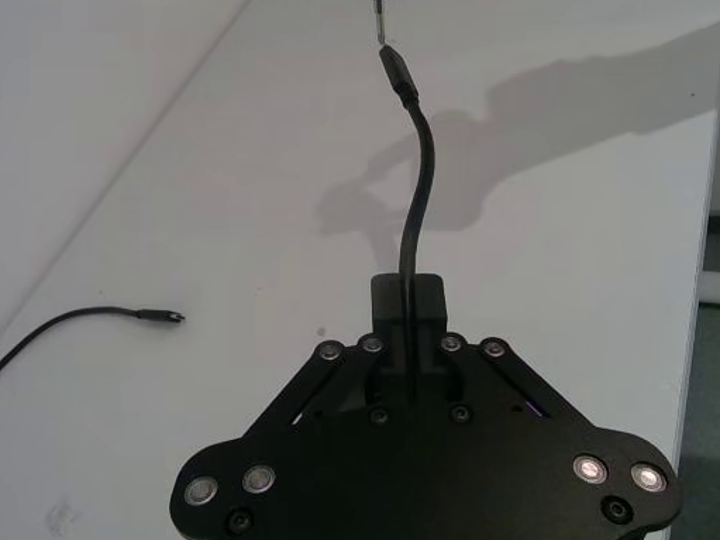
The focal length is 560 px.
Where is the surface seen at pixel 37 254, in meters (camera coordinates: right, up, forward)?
(-0.248, 0.012, 0.437)

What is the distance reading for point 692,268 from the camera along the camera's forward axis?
0.260 m

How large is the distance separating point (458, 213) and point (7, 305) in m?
0.332

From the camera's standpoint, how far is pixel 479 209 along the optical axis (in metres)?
0.331

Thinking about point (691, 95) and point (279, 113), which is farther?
point (279, 113)

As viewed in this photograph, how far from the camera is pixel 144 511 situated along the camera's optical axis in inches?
10.41

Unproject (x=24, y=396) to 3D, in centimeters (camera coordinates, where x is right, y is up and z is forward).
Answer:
(-20.4, -7.7, 34.7)

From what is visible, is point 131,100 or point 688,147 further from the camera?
point 131,100

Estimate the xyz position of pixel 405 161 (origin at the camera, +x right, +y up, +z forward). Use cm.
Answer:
(3.2, 7.7, 39.1)

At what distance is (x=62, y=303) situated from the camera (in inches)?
15.85

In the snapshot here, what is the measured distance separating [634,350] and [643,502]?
0.167 metres

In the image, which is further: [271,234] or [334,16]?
[334,16]

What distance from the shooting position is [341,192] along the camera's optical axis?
1.280ft

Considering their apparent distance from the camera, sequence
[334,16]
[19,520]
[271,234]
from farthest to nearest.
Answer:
[334,16], [271,234], [19,520]

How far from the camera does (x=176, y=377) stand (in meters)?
0.317

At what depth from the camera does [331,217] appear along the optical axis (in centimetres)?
37.4

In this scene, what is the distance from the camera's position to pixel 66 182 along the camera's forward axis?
1.511ft

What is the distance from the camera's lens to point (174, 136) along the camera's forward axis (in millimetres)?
538

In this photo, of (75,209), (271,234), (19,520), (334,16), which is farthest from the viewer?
(334,16)

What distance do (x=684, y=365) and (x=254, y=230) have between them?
0.275 meters

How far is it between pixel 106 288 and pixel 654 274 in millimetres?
350

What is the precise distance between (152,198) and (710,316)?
3.101ft

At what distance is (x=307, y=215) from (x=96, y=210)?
0.209 meters
